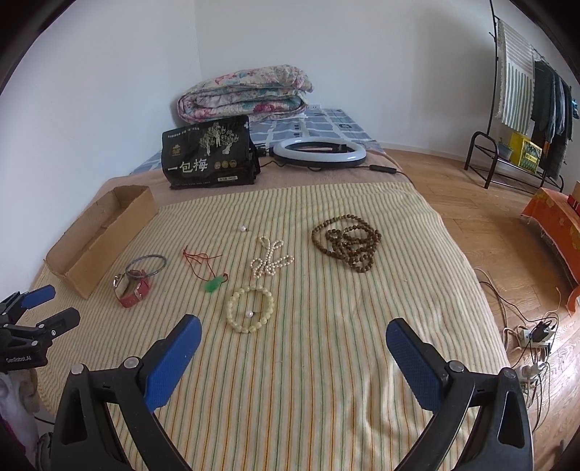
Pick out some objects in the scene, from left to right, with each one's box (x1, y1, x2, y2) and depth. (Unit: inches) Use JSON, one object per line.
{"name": "red strap watch", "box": [113, 270, 150, 308], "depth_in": 10.6}
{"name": "black bag", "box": [161, 116, 260, 189], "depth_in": 17.2}
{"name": "folded floral quilt", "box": [178, 65, 313, 124], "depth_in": 37.4}
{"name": "white pearl necklace", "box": [227, 286, 274, 334], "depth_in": 9.4}
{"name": "white pearl necklace", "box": [250, 236, 294, 278], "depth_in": 11.3}
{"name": "white ring light", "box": [273, 137, 366, 168], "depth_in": 19.4}
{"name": "brown bead necklace", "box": [311, 214, 382, 273], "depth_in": 11.8}

